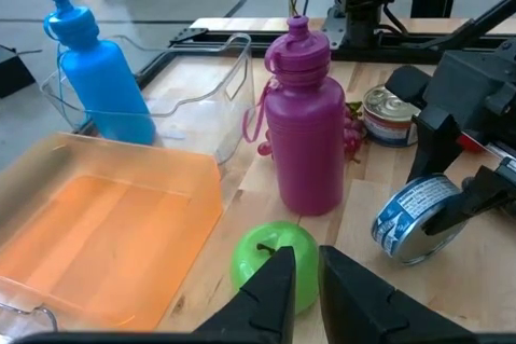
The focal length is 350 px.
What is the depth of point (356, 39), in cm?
58.7
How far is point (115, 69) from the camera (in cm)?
42.7
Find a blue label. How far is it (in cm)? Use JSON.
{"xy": [416, 214], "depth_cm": 27.6}
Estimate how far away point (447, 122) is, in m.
0.268
